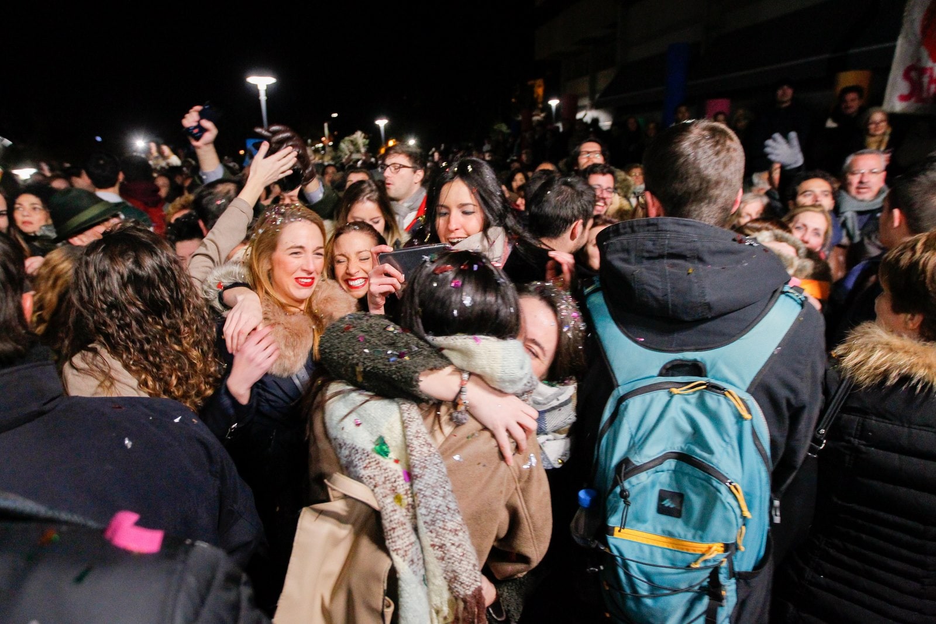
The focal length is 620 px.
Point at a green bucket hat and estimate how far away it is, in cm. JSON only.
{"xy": [78, 211], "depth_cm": 201.0}
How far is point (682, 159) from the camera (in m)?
1.071
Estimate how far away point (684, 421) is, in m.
1.011
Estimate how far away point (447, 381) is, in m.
1.004
